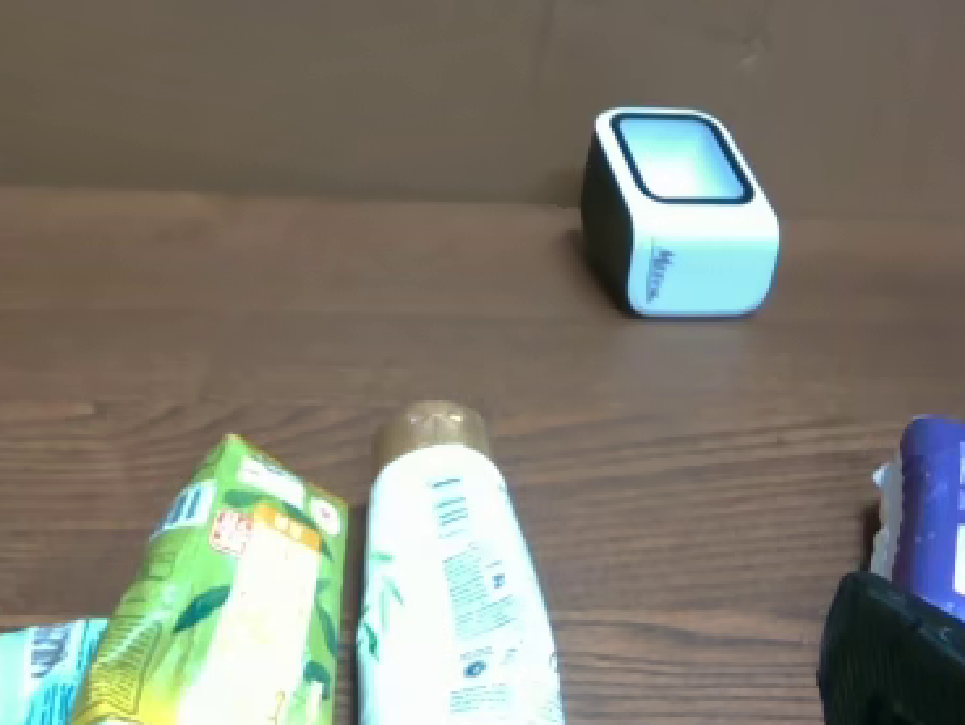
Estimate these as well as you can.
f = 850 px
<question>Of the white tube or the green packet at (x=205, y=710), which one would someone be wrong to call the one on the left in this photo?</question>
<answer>the white tube</answer>
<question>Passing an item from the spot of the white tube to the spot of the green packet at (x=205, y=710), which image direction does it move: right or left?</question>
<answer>left</answer>
